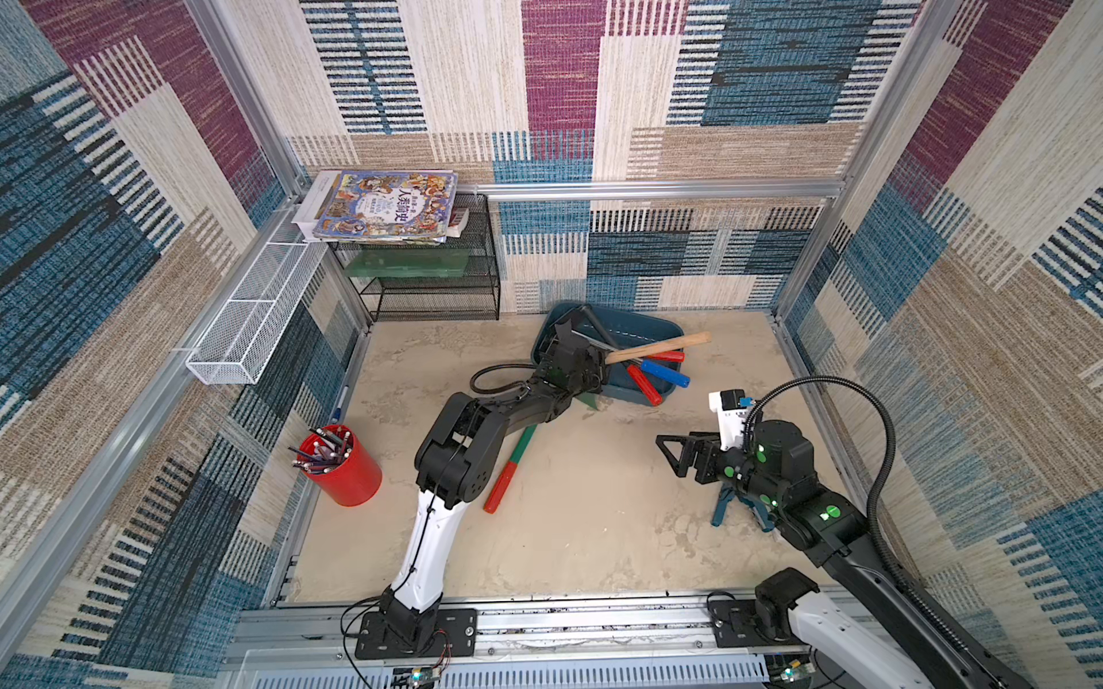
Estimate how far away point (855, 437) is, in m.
0.99
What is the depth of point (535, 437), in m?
0.99
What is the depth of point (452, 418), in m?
0.60
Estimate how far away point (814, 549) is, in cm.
53.4
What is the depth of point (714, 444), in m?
0.66
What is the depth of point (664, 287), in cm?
121.6
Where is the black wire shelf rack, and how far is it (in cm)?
(455, 279), 117.3 cm
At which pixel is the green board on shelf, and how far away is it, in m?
(429, 263), 1.024 m
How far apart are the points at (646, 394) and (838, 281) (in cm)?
54.1
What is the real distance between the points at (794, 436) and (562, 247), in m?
0.73
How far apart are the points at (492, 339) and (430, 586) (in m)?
0.68
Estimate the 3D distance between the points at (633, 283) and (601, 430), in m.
0.43
